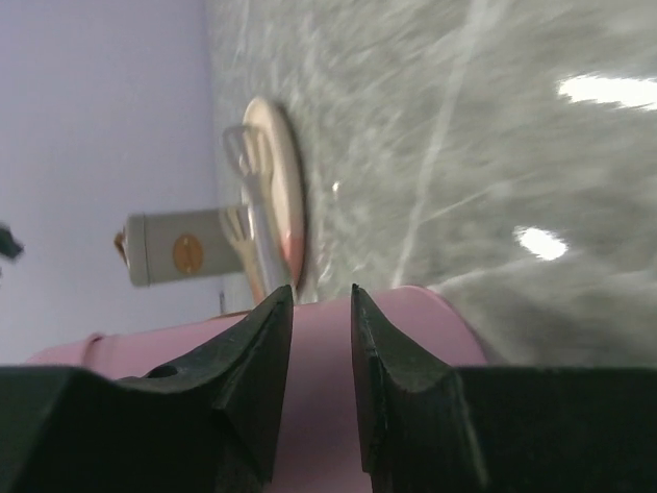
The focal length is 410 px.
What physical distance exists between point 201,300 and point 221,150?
1.340 feet

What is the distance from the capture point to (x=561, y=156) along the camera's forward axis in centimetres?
12.0

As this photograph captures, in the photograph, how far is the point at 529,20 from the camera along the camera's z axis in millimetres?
124

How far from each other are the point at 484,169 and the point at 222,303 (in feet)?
3.080

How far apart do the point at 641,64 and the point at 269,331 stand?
0.112 m

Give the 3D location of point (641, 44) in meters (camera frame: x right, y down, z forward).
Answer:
(0.076, -0.049, 0.096)

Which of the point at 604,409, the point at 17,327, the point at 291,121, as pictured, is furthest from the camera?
the point at 17,327

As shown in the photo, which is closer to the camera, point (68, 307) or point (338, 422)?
point (338, 422)

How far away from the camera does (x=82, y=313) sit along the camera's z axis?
0.909 meters

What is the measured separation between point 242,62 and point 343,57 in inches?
12.19

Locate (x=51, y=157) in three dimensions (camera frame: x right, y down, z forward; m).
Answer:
(-0.521, -0.167, 0.770)

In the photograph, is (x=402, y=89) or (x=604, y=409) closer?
(x=604, y=409)

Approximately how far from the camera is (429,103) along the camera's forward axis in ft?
0.575

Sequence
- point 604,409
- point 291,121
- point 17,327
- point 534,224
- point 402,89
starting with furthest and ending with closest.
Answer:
point 17,327
point 291,121
point 402,89
point 534,224
point 604,409

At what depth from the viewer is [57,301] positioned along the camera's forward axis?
880 millimetres

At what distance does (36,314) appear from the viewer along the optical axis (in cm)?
87.4

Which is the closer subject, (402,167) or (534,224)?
(534,224)

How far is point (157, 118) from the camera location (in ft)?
2.648

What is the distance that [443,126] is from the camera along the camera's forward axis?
169 millimetres

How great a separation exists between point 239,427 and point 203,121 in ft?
2.803

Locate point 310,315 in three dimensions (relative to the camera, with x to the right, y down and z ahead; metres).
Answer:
(-0.007, 0.028, 0.167)

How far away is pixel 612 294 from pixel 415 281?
0.321 feet

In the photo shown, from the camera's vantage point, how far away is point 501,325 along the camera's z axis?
0.494ft
